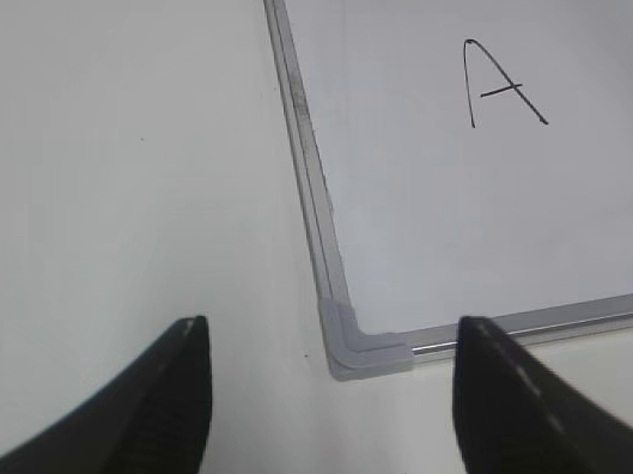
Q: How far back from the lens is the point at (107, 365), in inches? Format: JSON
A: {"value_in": 14}
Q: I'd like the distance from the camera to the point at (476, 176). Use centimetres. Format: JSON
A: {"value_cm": 42}
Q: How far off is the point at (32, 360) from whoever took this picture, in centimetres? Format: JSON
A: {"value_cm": 37}
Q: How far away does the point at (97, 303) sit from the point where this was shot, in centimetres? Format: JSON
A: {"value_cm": 39}
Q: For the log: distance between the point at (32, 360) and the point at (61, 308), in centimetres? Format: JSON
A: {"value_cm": 4}
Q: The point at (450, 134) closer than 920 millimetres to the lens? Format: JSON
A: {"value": true}
